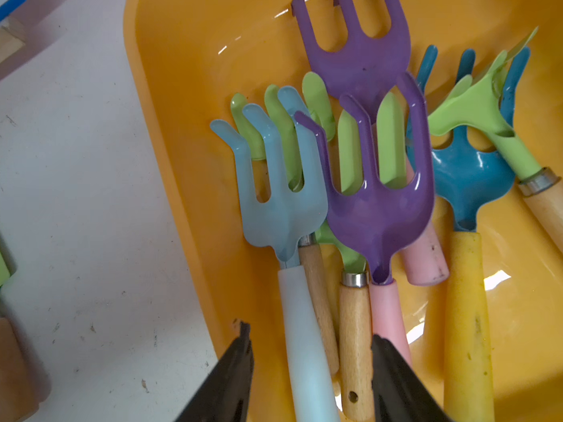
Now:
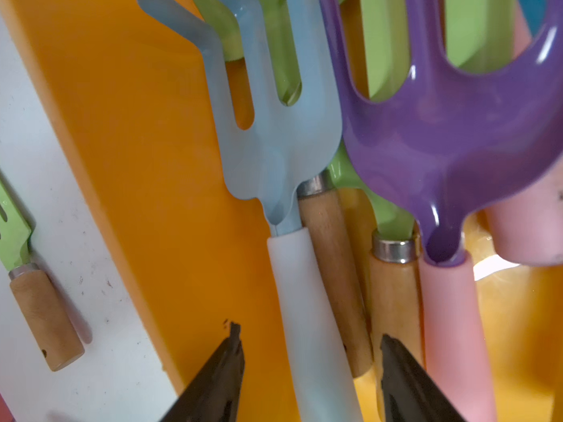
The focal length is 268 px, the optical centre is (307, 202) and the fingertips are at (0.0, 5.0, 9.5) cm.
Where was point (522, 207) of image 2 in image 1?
[416, 253]
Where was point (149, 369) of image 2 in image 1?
[121, 418]
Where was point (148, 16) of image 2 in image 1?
[212, 132]
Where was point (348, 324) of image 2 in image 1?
[325, 334]
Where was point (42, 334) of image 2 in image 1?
out of view
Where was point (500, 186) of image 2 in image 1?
[406, 242]
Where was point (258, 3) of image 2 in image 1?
[278, 133]
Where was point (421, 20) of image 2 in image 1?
[368, 161]
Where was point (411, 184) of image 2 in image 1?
[365, 238]
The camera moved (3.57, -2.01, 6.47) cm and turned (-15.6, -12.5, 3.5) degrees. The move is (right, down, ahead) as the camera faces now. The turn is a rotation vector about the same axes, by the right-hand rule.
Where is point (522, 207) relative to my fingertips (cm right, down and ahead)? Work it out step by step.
Same point in image 1: (416, 253)
Lens distortion: small, but non-square pixels can throw off triangulation
Depth ≈ 8.0 cm
Right of the camera = (x − centre x) × depth ÷ focal length = (522 − 307) × 8.0 ÷ 268 = 6.4 cm
Down from the camera = (y − centre y) × depth ÷ focal length = (207 − 202) × 8.0 ÷ 268 = 0.1 cm
From the fingertips = (right, down, depth) − fingertips = (6.4, 0.1, 8.0) − (0.0, 5.0, 9.5) = (6.4, -4.9, -1.5) cm
Would the fingertips close on that exact spot? no
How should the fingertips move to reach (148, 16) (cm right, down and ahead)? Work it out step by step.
Same point in image 1: (212, 132)
Lens distortion: small
Corrected for the turn = (212, 132) rotated by (15.6, 12.5, -3.5) degrees = (261, 57)
Disparity in x = 261 − 148 = 113 px
Pixels from centre = 261 − 307 = -46 px
Depth = (focal length × move right − pixels from centre × move ahead) ÷ disparity = (268 × 3.57 − (-46) × 6.47) ÷ 113 = (956.76 − (-297.62)) ÷ 113 = 1254.38 ÷ 113 = 11.1 cm
Right of the camera ≈ -6.6 cm
Down from the camera ≈ -7.2 cm
From the fingertips = (right, down, depth) − fingertips = (-6.6, -7.2, 11.1) − (0.0, 5.0, 9.5) = (-6.6, -12.2, 1.6) cm
Would the fingertips close on that exact spot? no
